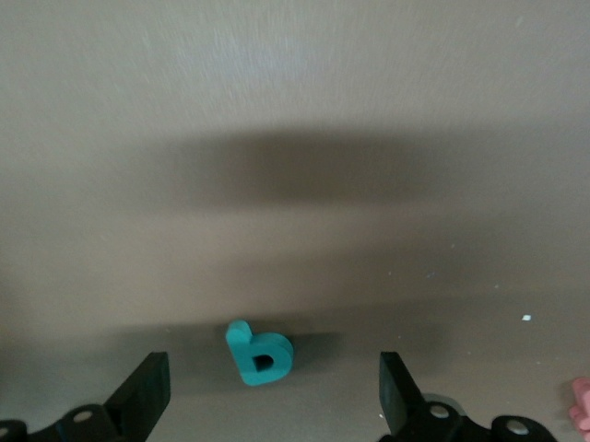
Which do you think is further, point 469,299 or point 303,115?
point 469,299

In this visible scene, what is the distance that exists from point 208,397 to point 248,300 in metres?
0.059

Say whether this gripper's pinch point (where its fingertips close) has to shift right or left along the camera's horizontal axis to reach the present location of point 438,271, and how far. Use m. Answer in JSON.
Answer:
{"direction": "right", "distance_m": 0.072}

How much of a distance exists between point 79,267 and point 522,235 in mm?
191

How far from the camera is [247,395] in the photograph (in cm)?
17.6

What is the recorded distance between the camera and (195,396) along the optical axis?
176mm

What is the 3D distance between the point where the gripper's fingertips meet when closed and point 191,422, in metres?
0.061

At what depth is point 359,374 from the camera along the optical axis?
6.80 inches

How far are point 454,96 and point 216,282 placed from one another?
0.402ft

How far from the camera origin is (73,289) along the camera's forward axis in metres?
0.157

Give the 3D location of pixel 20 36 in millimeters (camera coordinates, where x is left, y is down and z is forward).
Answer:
(98, -67, 126)

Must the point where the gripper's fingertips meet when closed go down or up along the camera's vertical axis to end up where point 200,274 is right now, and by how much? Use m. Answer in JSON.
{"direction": "up", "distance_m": 0.041}

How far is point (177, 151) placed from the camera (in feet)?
0.456

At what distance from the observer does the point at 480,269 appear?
0.156 m

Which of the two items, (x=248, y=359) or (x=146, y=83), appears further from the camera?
(x=248, y=359)

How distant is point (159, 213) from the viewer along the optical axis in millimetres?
147

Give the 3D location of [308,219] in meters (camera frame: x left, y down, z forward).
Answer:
(-0.004, -0.002, 0.148)

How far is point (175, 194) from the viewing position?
14.4 centimetres

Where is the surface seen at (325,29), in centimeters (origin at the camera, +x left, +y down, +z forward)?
(-1.0, -6.9, 12.6)

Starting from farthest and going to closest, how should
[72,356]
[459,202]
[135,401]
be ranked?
1. [72,356]
2. [459,202]
3. [135,401]

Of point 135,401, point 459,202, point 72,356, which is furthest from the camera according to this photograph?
point 72,356

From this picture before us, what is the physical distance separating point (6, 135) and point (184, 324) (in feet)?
0.340

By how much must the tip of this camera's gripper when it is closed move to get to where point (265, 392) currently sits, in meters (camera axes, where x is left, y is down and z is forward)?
(0.005, 0.021, 0.011)

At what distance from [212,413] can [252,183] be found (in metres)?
0.120

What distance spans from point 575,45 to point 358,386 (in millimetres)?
167

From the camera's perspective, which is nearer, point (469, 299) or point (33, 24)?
point (33, 24)

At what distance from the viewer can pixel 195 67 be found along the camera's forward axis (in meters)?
0.130
